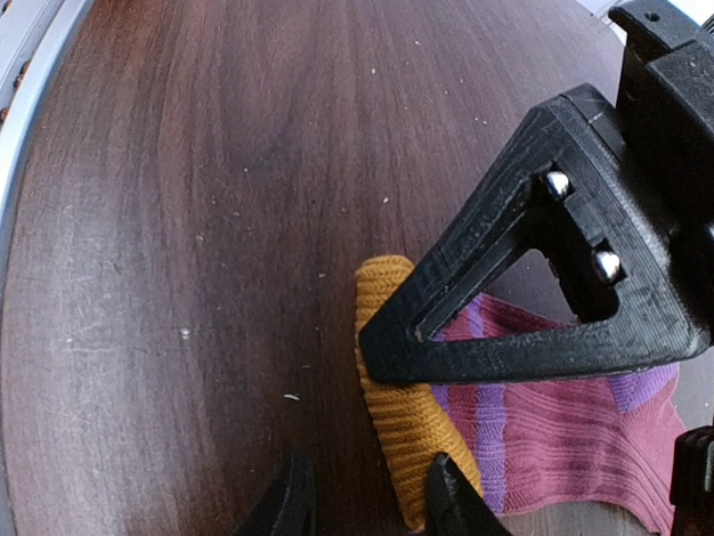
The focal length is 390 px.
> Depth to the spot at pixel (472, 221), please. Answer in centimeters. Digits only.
8.6
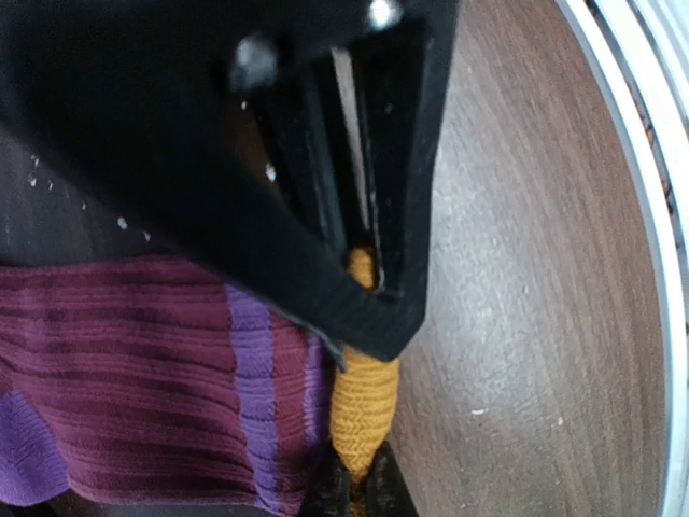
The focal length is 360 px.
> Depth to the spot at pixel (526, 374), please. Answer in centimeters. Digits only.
10.2
